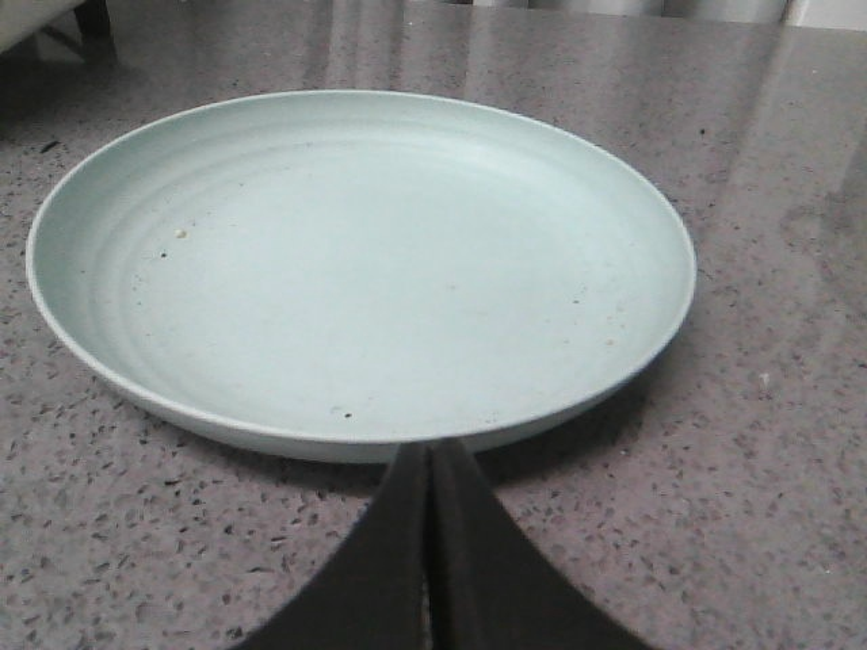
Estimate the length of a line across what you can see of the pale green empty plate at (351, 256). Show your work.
Real size ≈ 18.4 cm
Opposite edges: (27, 276), (696, 276)
Apparent size = 696 - 27 = 669 px
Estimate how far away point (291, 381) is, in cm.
18.7
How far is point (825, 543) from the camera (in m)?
0.16
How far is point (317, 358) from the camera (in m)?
0.20
